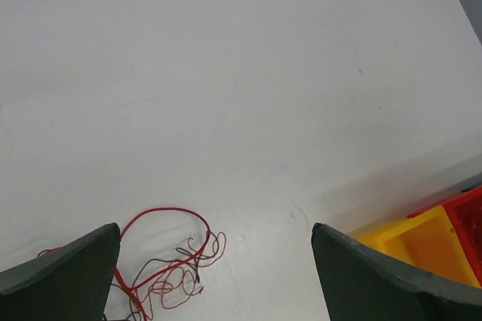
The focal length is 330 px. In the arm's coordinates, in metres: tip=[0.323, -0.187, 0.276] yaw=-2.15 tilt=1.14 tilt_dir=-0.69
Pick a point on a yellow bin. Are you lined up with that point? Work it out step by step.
Yellow bin: pixel (424, 241)
Spot straight below the gripper: (168, 256)
Gap right in the picture ≈ 0.347 m
Gap up in the picture ≈ 0.021 m
Picture right, in the arm's axes = (cos(yaw), sin(yaw)) = (cos(-2.15), sin(-2.15)) = (-0.547, -0.837)
Picture up, in the arm's axes = (-sin(yaw), cos(yaw)) = (0.837, -0.547)
Move = gap right * picture right + gap up * picture up = 0.347 * (-0.547, -0.837) + 0.021 * (0.837, -0.547) = (-0.172, -0.302) m
Target = tip + move = (0.323, -0.187) + (-0.172, -0.302) = (0.151, -0.489) m
Distance to move = sqrt((-0.172)^2 + (-0.302)^2) = 0.348 m
Lined up (within 0.02 m)? 0.348 >= 0.02, so no
